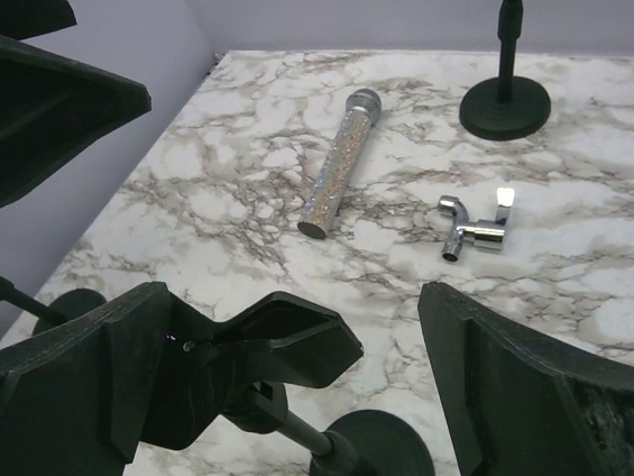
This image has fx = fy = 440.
**Question:** Depth-wise, which is further back, the spot at column 495, row 99 or the spot at column 219, row 472? Tell me briefly.
**Answer:** Farther: the spot at column 495, row 99

**Question:** What distance separates the spot at column 543, row 404 from the camera (cm)? Tell me briefly.
**Answer:** 7.3 centimeters or so.

**Question:** does the spot at column 120, row 282 sit further than 30 centimeters away from the lens
Reply YES or NO.
**Answer:** YES

**Question:** Compare the spot at column 569, row 93 with the spot at column 240, row 58: which one is closer to the camera? Tell me briefly.
**Answer:** It's the spot at column 569, row 93.

**Question:** quick q: the spot at column 282, row 356 under 10 centimeters from the cam? Reply YES or NO.
**Answer:** NO

